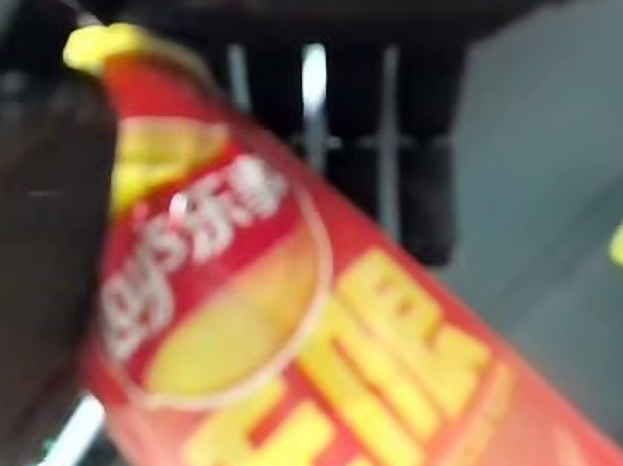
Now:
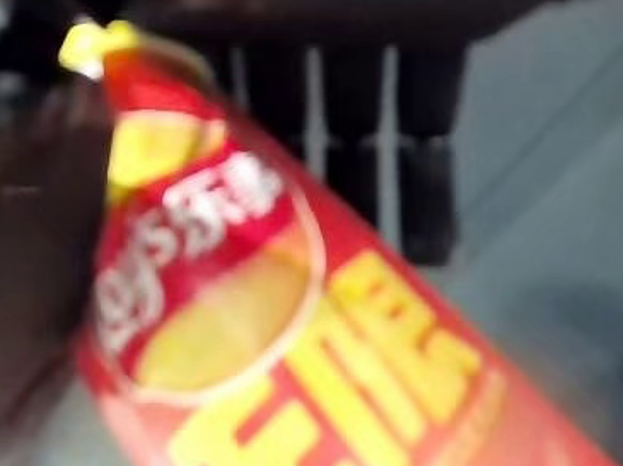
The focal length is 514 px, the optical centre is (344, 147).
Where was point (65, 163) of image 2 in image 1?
on the gripper
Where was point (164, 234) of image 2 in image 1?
moved
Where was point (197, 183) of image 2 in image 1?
moved
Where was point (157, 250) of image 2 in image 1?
moved
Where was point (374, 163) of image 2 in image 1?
on the gripper
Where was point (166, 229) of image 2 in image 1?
moved
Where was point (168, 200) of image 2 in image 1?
moved
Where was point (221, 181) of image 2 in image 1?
moved
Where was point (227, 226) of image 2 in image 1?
moved
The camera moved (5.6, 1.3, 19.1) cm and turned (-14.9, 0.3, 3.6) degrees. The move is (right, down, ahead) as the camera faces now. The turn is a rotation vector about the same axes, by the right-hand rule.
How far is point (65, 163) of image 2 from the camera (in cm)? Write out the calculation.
Match in image 1: it moves with the camera, so can't triangulate
Estimated depth ≈ 6.5 cm
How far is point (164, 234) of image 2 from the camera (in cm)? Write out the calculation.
Match in image 1: it moved, so can't triangulate
Estimated depth ≈ 7.9 cm
